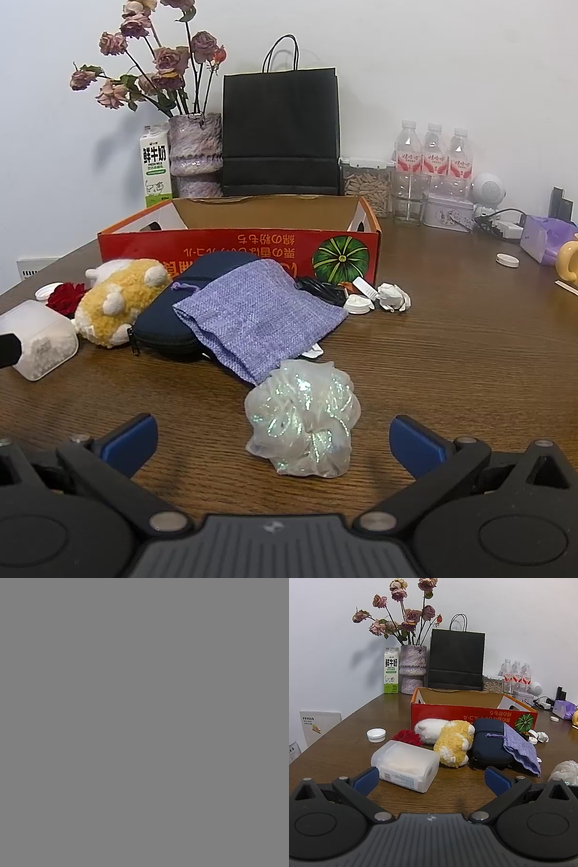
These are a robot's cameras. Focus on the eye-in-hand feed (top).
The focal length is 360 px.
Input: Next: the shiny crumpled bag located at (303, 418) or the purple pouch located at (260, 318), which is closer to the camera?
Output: The shiny crumpled bag.
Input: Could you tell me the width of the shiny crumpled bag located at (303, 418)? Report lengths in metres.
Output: I'd estimate 0.058m.
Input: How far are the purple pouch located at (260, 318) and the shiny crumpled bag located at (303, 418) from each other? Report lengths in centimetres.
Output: Around 12.2cm.
